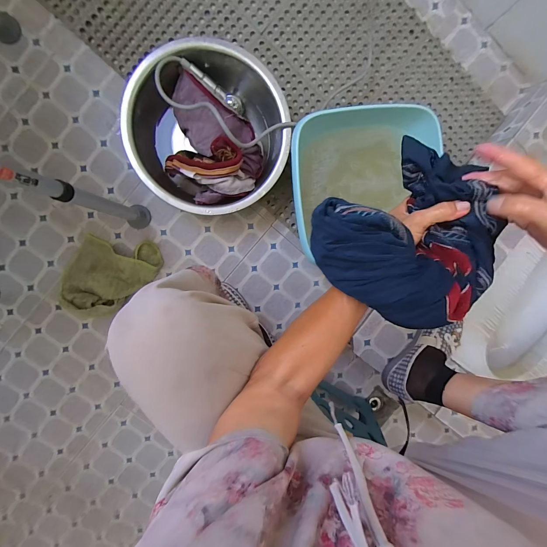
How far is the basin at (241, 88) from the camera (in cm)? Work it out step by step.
Opposite edges: (205, 37), (205, 215)
Physical size ≈ 38.3 cm
Size in the image = 215 - 37 = 178 px
Focal length ≈ 270 px
Distance from the camera = focal length * physical size / size in the image = 270 * 38.3 / 178 = 58.1 cm
